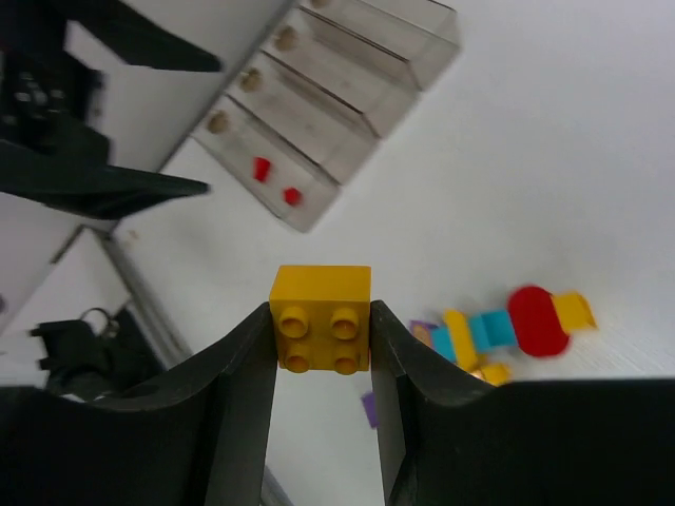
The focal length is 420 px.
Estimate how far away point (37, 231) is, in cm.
70.4
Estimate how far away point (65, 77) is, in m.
0.257
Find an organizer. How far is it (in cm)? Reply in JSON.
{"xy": [341, 71], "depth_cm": 59.3}
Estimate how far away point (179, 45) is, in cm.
27.1
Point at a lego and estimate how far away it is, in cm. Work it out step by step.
Location: (320, 303)
Endpoints: (318, 369), (321, 266)
Apparent size = √((321 − 318)² + (369 − 266)²) = 103 px
Actual size ≈ 3.4 cm
Depth = focal length × actual size / apparent size = 420 × 3.4 / 103 = 13.9 cm
